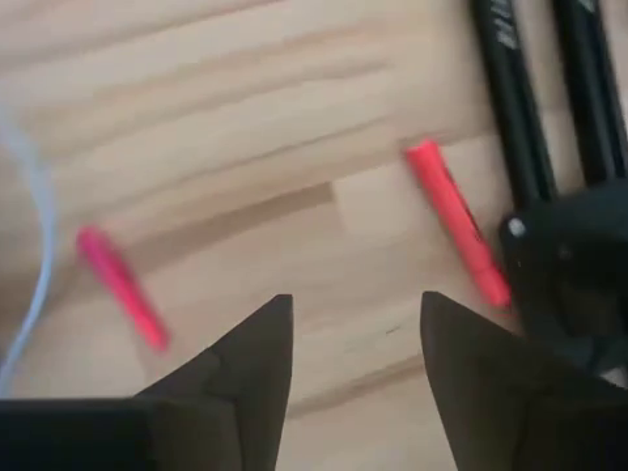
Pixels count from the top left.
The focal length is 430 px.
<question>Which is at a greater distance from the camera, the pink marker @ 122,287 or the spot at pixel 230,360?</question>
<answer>Looks like the pink marker @ 122,287.</answer>
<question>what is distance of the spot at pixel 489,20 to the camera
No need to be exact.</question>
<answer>The depth is 26 cm.</answer>
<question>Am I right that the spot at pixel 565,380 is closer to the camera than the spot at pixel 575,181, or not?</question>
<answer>yes</answer>
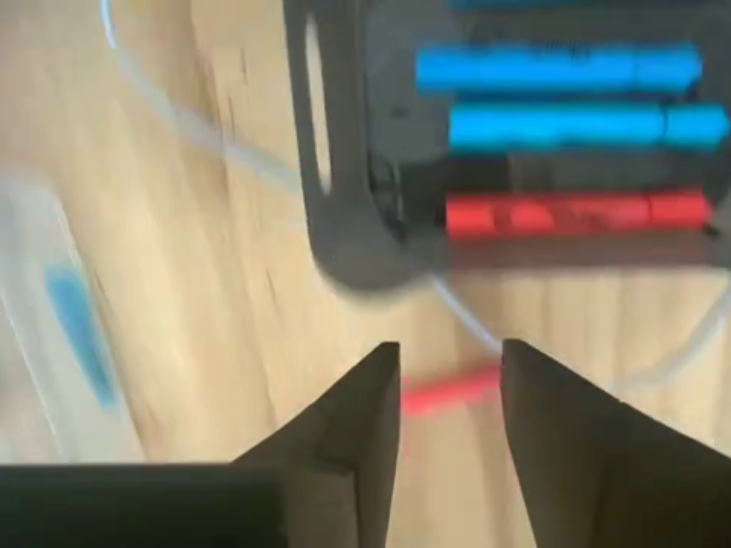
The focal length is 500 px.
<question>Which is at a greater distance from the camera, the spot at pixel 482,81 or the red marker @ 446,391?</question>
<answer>Looks like the red marker @ 446,391.</answer>
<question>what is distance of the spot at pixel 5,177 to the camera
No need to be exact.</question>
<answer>The depth is 28 cm.</answer>
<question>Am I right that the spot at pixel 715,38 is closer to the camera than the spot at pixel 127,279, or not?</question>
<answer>yes</answer>
